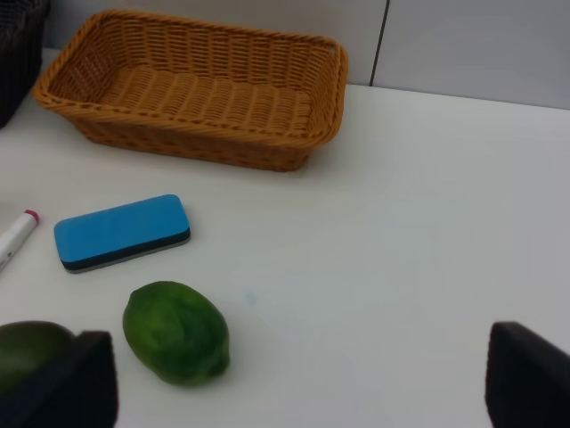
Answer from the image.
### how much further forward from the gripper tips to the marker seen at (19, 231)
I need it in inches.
13.0 inches.

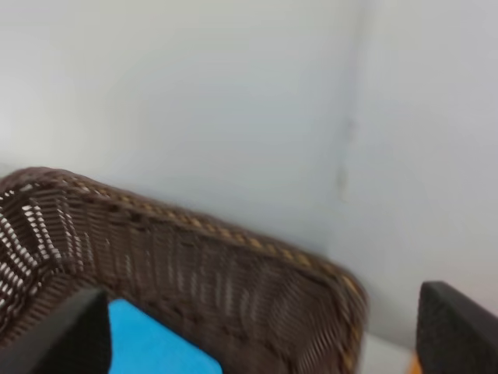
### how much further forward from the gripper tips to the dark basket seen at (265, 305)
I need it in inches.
9.6 inches.

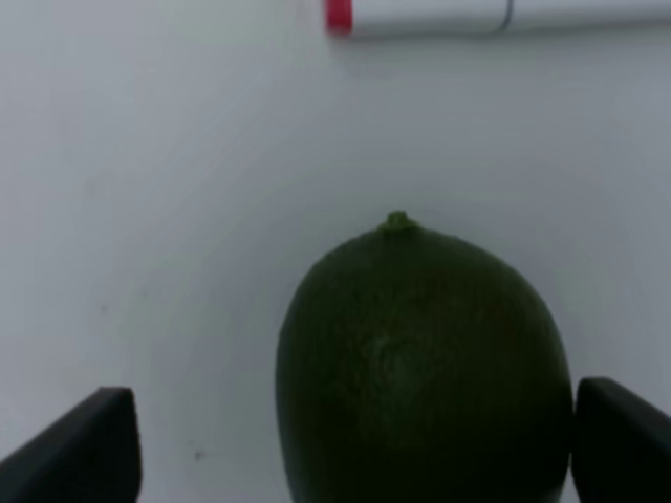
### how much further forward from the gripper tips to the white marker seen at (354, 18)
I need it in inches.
1.7 inches.

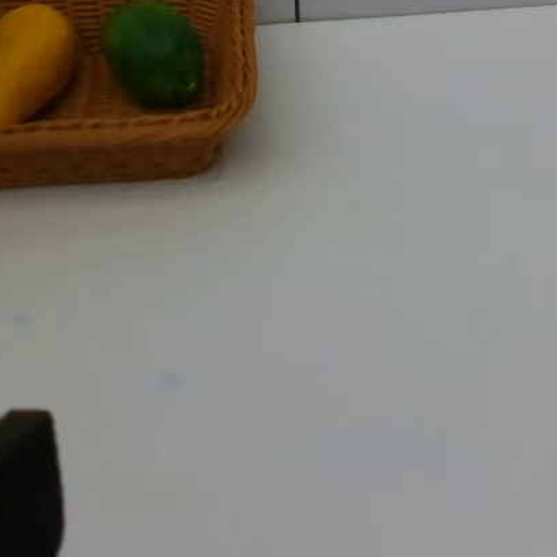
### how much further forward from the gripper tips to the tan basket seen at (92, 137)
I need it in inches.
14.8 inches.

